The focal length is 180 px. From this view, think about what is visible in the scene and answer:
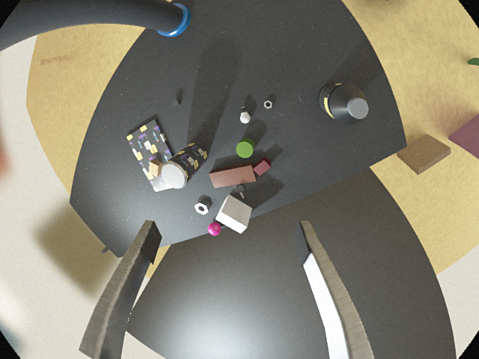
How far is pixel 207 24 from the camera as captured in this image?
0.911ft

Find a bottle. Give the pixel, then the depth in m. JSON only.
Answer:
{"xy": [343, 102], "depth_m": 0.212}

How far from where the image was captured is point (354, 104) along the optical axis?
19.1 cm

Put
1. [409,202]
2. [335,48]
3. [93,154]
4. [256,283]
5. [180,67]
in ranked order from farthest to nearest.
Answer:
[409,202], [256,283], [93,154], [180,67], [335,48]

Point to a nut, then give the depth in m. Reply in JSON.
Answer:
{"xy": [269, 102], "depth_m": 0.341}

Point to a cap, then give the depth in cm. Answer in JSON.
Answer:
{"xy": [245, 147], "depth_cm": 38.6}

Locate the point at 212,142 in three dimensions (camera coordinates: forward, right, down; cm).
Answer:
(42.7, -6.6, -9.4)

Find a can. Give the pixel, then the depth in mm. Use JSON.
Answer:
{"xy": [183, 165], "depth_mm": 348}

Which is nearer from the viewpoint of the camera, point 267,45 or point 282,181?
point 267,45

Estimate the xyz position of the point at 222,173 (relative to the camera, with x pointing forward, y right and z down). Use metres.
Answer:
(0.440, -0.044, -0.014)

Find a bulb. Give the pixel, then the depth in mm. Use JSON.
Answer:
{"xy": [244, 115], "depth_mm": 358}

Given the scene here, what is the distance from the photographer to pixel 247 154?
15.45 inches

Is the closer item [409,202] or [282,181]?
[282,181]

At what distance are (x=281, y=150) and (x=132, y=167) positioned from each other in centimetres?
49.4

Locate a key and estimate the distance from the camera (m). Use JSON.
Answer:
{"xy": [239, 189], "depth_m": 0.479}

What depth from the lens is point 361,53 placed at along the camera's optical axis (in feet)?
0.781

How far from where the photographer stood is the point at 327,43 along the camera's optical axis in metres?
0.252

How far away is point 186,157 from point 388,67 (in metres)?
1.462

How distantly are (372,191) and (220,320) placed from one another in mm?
947

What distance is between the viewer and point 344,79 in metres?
0.281

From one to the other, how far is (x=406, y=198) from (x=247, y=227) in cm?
163.1

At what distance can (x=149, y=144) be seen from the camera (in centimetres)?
46.3

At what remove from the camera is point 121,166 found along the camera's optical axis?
21.75 inches
